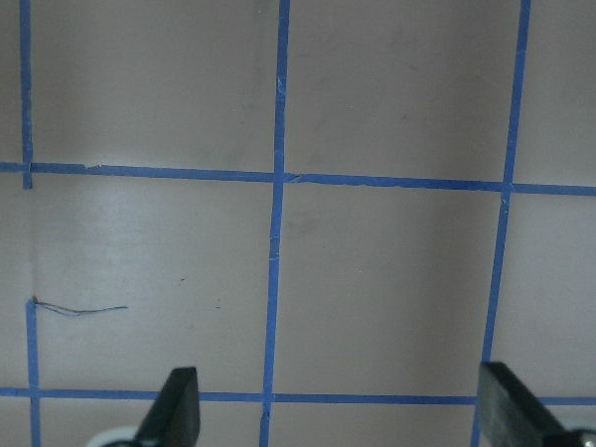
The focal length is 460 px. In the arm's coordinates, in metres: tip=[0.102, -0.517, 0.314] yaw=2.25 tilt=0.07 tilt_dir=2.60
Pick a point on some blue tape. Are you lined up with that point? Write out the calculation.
Blue tape: pixel (26, 144)
Going straight down, the gripper lands at: (294, 240)
Error right in the picture ≈ -0.262 m
Error up in the picture ≈ 0.104 m
Picture right, in the arm's axes = (cos(yaw), sin(yaw)) = (cos(2.25), sin(2.25)) = (-0.628, 0.778)
Picture up, in the arm's axes = (-sin(yaw), cos(yaw)) = (-0.778, -0.628)
Move = error right · picture right + error up · picture up = -0.262 · (-0.628, 0.778) + 0.104 · (-0.778, -0.628) = (0.084, -0.269) m
Target = tip + move = (0.102, -0.517) + (0.084, -0.269) = (0.186, -0.786) m
Distance to move = √(0.084² + (-0.269)²) = 0.282 m
Lined up (within 0.02 m)? 0.282 ≥ 0.02, so no
